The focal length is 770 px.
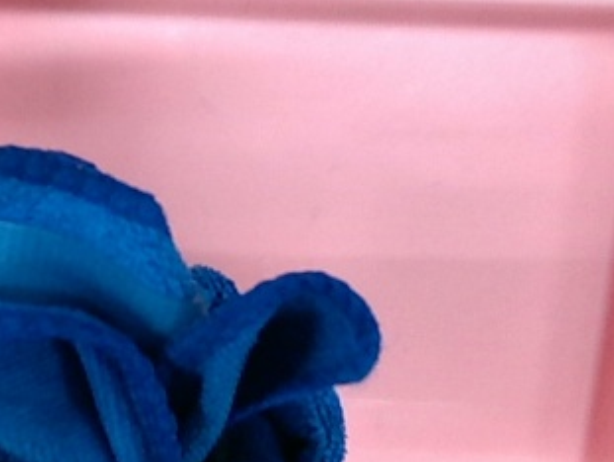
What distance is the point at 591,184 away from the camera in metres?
0.33

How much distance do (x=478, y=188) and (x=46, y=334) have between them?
0.23 meters

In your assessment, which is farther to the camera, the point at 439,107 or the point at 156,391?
the point at 439,107

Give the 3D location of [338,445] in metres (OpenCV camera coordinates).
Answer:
(0.006, 0.044, 0.163)

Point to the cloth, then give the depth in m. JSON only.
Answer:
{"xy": [99, 342], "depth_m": 0.120}

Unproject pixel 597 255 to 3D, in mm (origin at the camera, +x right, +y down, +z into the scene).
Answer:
(119, 9, 336)

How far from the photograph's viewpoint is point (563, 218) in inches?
12.92

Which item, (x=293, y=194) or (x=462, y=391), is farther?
(x=462, y=391)

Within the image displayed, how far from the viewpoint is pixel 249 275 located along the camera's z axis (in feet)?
1.03

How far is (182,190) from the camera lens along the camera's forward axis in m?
0.30

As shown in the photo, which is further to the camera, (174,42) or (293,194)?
(293,194)

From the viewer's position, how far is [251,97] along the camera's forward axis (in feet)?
0.96

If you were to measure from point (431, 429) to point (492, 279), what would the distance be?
0.240 feet

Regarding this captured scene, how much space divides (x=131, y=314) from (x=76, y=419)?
19 mm

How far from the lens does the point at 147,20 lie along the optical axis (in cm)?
27.9

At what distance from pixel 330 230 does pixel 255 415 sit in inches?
6.82

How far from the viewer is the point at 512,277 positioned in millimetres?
334

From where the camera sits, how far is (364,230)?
0.32 metres
